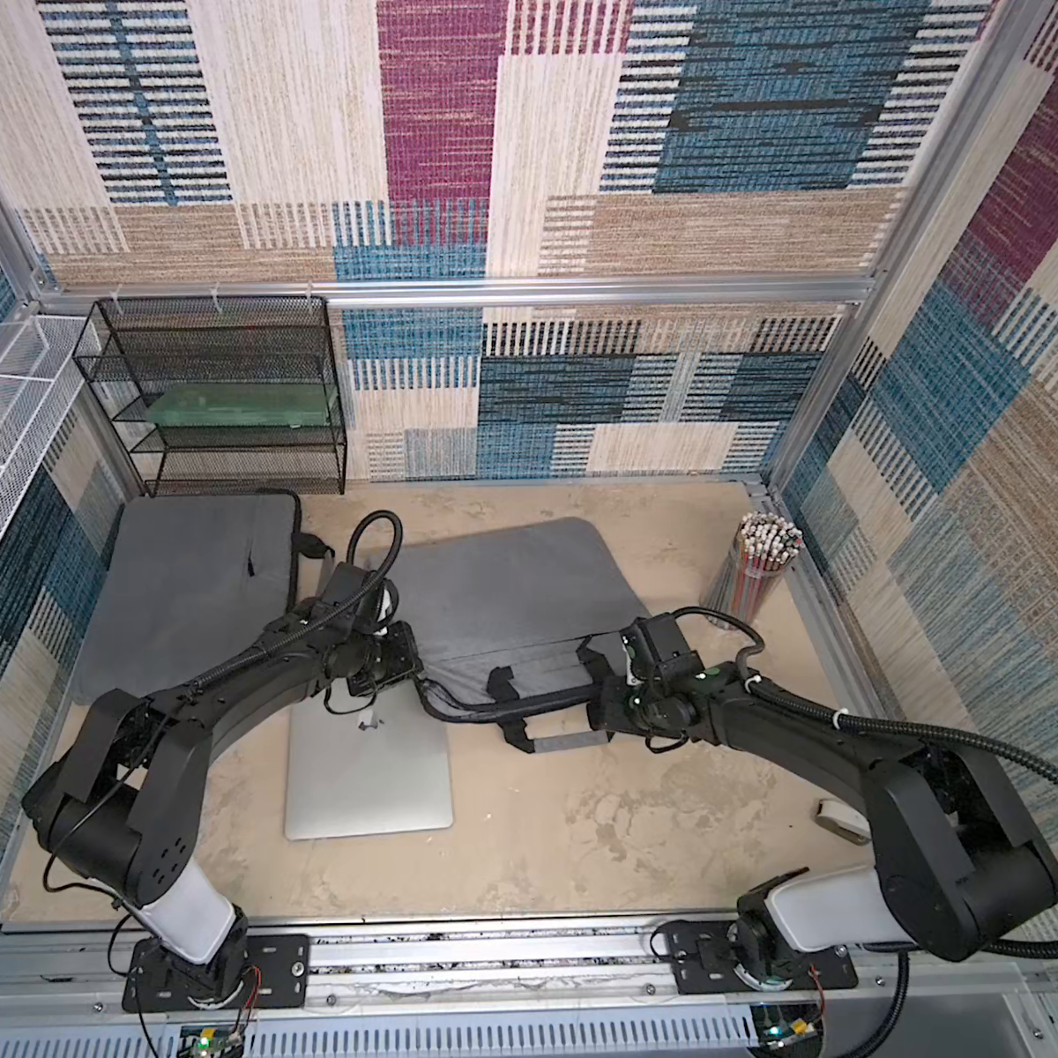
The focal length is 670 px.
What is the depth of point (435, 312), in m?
1.009
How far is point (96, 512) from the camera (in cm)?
114.6
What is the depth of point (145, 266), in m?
0.932
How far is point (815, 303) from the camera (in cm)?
100.7
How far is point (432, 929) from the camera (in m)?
0.786
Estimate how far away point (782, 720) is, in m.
0.570
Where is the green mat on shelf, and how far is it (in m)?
(177, 403), 1.007 m
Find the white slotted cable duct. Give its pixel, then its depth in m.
(651, 1031), 0.719 m
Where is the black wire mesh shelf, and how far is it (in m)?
(207, 398), 0.997 m
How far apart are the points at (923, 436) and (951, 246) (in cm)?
23.8
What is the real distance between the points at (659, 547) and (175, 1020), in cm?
93.7
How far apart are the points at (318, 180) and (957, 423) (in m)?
0.860
